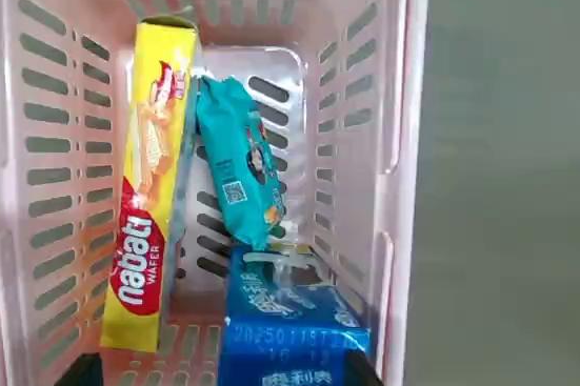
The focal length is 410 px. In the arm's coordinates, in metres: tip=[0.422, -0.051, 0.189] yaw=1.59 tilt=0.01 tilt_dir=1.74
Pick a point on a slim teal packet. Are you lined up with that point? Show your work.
Slim teal packet: at (239, 162)
Going straight down, the gripper lands at: (227, 344)
Gap right in the picture ≈ 0.003 m
Gap up in the picture ≈ 0.073 m
Picture right, in the arm's axes = (cos(yaw), sin(yaw)) = (cos(1.59), sin(1.59)) = (-0.019, 1.000)
Picture up, in the arm's axes = (-sin(yaw), cos(yaw)) = (-1.000, -0.019)
Move = gap right × picture right + gap up × picture up = 0.003 × (-0.019, 1.000) + 0.073 × (-1.000, -0.019) = (-0.073, 0.002) m
Goal = tip + move = (0.422, -0.051) + (-0.073, 0.002) = (0.349, -0.049) m
Length of the move = √((-0.073)² + 0.002²) = 0.073 m
Lined up (within 0.02 m)? 0.073 ≥ 0.02, so no
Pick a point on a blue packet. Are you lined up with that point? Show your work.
Blue packet: at (290, 361)
Going straight down, the gripper lands at: (227, 344)
Gap right in the picture ≈ 0.025 m
Gap up in the picture ≈ -0.006 m
Picture right, in the arm's axes = (cos(yaw), sin(yaw)) = (cos(1.59), sin(1.59)) = (-0.019, 1.000)
Picture up, in the arm's axes = (-sin(yaw), cos(yaw)) = (-1.000, -0.019)
Move = gap right × picture right + gap up × picture up = 0.025 × (-0.019, 1.000) + (-0.006) × (-1.000, -0.019) = (0.006, 0.025) m
Goal = tip + move = (0.422, -0.051) + (0.006, 0.025) = (0.428, -0.026) m
Length of the move = √(0.006² + 0.025²) = 0.026 m
Lined up (within 0.02 m)? 0.026 ≥ 0.02, so no
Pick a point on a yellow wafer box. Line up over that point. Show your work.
Yellow wafer box: at (147, 230)
Going straight down, the gripper lands at: (227, 344)
Gap right in the picture ≈ -0.049 m
Gap up in the picture ≈ 0.034 m
Picture right, in the arm's axes = (cos(yaw), sin(yaw)) = (cos(1.59), sin(1.59)) = (-0.019, 1.000)
Picture up, in the arm's axes = (-sin(yaw), cos(yaw)) = (-1.000, -0.019)
Move = gap right × picture right + gap up × picture up = -0.049 × (-0.019, 1.000) + 0.034 × (-1.000, -0.019) = (-0.033, -0.050) m
Goal = tip + move = (0.422, -0.051) + (-0.033, -0.050) = (0.389, -0.101) m
Length of the move = √((-0.033)² + (-0.050)²) = 0.060 m
Lined up before moving (within 0.02 m)? 0.060 ≥ 0.02, so no
